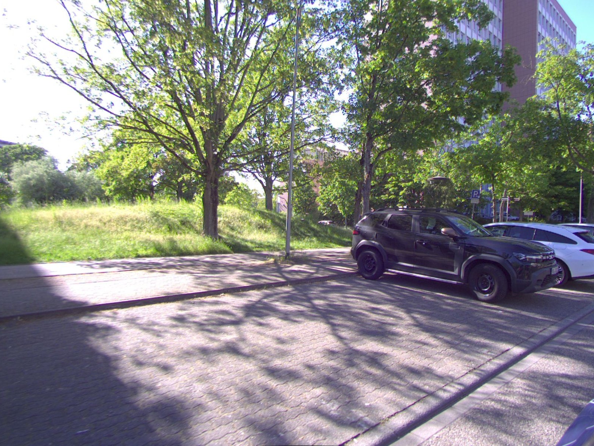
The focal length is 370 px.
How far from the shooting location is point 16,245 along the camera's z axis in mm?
10819

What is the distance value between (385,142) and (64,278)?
33.7ft

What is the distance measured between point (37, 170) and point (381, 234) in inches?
2017

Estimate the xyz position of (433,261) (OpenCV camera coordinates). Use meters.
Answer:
(2.76, 0.75, 7.39)

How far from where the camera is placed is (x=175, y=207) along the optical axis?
62.2ft

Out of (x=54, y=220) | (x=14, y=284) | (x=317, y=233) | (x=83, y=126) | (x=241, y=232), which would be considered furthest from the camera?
(x=317, y=233)

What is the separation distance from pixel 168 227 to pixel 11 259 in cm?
664

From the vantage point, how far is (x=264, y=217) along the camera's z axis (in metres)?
20.6

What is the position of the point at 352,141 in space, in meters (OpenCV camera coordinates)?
(2.23, -3.12, 14.67)

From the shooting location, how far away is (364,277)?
8.71 metres

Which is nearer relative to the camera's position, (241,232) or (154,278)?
(154,278)

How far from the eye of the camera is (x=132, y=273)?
26.4 feet

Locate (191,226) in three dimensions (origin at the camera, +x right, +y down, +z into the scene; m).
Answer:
(-4.72, 0.14, 16.58)

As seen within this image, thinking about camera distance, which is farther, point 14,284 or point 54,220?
point 54,220

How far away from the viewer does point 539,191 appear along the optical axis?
35.1 meters

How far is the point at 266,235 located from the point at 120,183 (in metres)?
31.1

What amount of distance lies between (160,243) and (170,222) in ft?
13.6

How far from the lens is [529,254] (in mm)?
6253

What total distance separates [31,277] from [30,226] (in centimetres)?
737

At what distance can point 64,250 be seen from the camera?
425 inches

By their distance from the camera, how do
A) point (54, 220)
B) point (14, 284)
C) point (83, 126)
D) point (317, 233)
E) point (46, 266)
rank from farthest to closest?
point (317, 233) > point (54, 220) > point (83, 126) > point (46, 266) > point (14, 284)

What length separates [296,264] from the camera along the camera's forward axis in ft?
32.3

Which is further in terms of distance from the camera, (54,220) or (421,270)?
(54,220)
